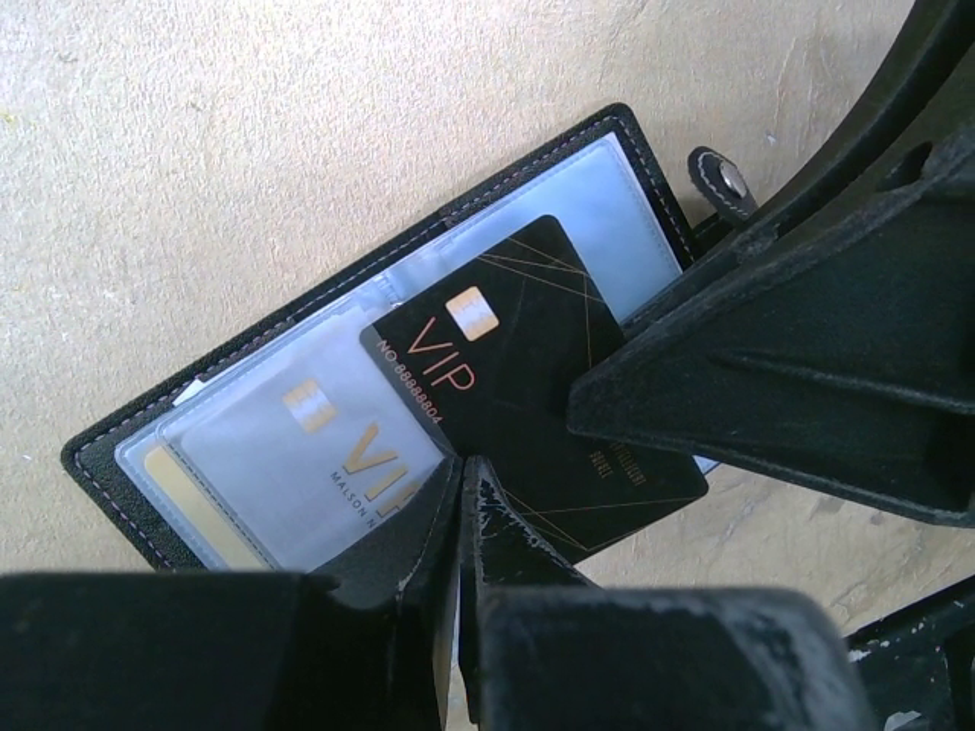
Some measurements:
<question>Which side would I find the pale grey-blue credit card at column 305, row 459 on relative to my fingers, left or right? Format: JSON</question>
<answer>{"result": "left"}</answer>
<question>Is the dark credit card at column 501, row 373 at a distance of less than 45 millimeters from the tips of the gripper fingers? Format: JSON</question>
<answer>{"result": true}</answer>
